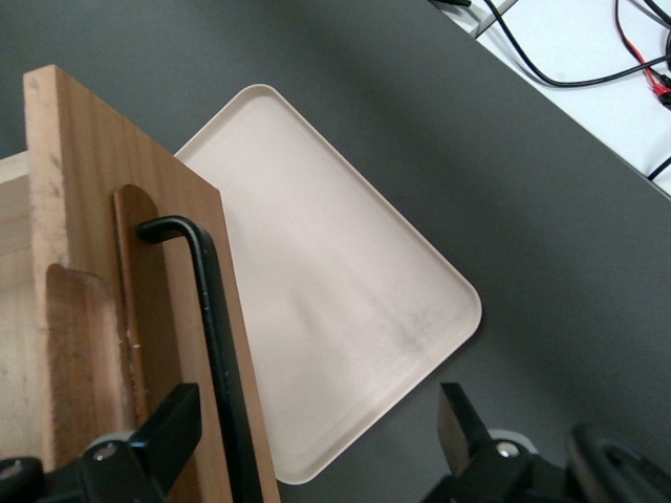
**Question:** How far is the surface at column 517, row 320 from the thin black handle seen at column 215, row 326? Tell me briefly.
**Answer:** Around 30.9 cm, point to point.

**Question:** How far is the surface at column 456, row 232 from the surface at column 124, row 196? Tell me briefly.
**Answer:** Around 31.4 cm, point to point.

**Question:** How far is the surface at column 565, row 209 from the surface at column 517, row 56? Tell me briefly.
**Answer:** Around 18.0 cm, point to point.

